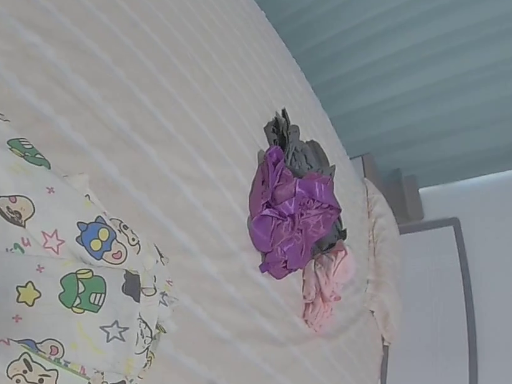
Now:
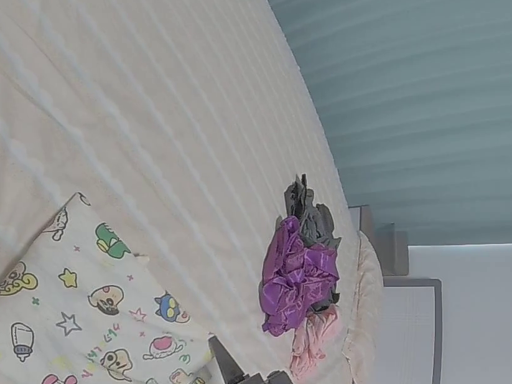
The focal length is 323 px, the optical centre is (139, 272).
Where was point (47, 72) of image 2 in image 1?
out of view
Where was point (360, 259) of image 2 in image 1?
[369, 205]
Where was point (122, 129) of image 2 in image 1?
[48, 56]
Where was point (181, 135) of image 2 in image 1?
[122, 62]
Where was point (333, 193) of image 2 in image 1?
[325, 136]
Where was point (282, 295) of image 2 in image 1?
[275, 227]
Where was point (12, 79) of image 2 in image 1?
out of view
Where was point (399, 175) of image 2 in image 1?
[394, 114]
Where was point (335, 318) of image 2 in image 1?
[345, 256]
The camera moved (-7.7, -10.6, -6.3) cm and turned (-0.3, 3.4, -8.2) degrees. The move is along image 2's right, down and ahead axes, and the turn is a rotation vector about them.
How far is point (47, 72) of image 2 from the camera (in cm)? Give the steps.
Same point in image 1: out of view, so can't triangulate
Depth: about 34.4 cm
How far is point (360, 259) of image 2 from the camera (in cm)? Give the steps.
Same point in image 1: (369, 205)
Lens distortion: too large to triangulate
Depth: about 148.4 cm
